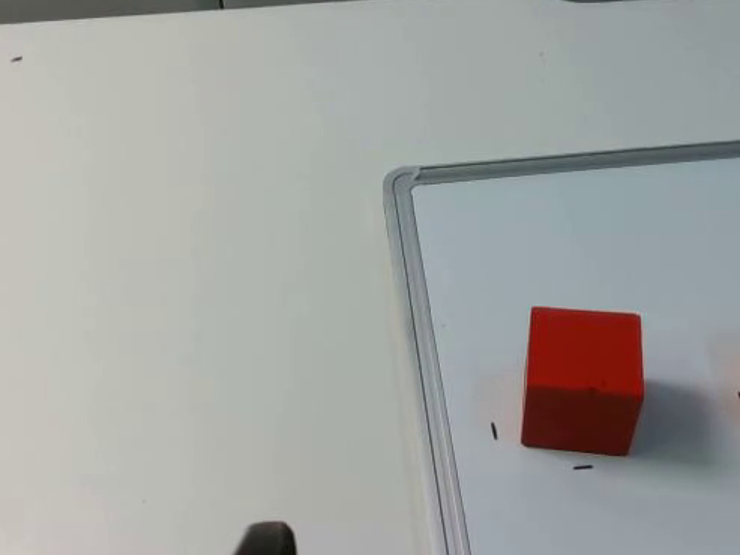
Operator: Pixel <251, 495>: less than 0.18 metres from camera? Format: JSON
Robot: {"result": false}
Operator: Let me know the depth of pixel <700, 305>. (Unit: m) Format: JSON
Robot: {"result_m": 0.510}
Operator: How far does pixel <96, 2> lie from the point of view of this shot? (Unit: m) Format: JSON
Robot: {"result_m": 0.803}
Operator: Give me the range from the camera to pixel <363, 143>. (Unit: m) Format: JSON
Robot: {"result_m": 0.630}
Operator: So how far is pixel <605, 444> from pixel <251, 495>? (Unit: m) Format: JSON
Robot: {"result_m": 0.170}
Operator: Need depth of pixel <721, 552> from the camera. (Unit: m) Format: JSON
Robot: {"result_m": 0.408}
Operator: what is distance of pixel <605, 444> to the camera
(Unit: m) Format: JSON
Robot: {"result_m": 0.437}
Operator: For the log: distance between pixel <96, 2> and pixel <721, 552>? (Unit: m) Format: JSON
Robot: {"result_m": 0.660}
